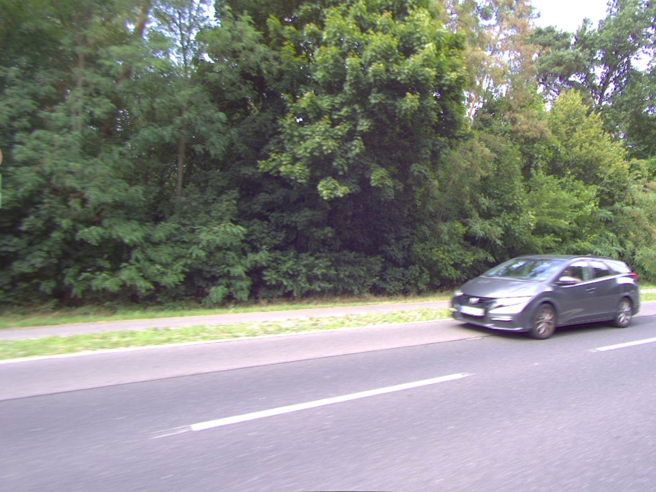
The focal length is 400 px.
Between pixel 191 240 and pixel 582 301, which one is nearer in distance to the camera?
pixel 582 301

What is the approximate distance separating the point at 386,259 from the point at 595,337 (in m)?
10.6

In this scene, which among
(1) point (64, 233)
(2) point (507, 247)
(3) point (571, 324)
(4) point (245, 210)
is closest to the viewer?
(3) point (571, 324)

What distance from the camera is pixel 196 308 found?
1060 cm

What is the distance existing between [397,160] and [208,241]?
923 centimetres

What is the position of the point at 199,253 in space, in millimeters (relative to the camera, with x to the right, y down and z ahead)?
(-3786, 215, 12171)

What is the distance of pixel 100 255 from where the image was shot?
12.7 meters

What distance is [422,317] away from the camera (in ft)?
27.8

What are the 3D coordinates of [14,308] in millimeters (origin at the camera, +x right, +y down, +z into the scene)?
(-8167, 1563, 11011)

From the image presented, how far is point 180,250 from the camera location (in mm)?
12595

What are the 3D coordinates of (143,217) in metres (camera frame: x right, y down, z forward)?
(-6.07, -0.92, 13.66)

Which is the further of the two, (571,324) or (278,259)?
(278,259)

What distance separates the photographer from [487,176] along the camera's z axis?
1775 cm

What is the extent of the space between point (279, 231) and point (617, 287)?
10.3 meters

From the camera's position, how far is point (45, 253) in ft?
37.0

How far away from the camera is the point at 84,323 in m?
8.39

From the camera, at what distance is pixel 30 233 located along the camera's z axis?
36.6 feet

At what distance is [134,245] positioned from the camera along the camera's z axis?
13013 mm

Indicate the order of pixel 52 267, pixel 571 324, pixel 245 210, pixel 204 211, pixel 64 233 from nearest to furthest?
pixel 571 324 < pixel 64 233 < pixel 52 267 < pixel 204 211 < pixel 245 210

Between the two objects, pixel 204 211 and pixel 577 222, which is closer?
pixel 204 211

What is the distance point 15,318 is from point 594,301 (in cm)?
1285

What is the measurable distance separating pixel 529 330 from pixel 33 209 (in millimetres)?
12269

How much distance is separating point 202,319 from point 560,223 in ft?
56.0
